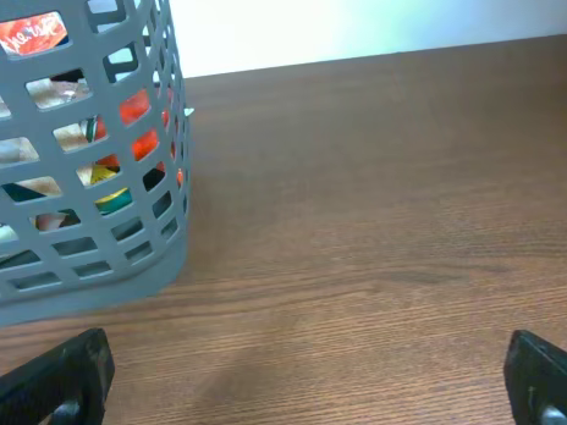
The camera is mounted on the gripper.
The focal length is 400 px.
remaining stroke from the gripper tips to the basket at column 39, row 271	5 inches
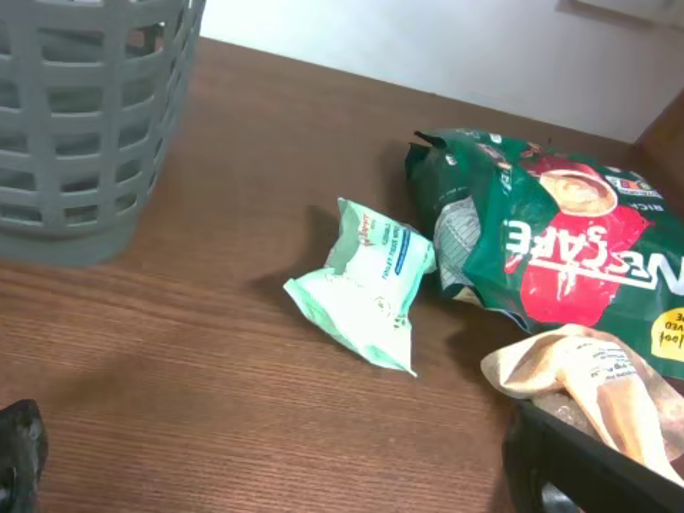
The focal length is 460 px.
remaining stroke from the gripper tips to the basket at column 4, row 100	5 inches
